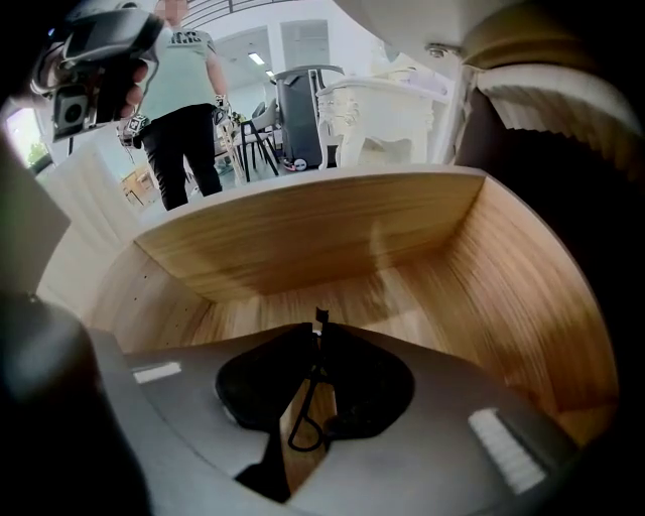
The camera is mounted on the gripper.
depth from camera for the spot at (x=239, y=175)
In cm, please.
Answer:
144.8 centimeters
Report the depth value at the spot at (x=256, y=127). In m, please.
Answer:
1.135 meters
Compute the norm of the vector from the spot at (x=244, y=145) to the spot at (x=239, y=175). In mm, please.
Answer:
341 millimeters
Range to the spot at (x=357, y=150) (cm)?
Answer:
53.7 centimeters
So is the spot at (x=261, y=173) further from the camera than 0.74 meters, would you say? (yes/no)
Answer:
Yes
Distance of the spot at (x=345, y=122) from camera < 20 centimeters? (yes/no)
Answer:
No
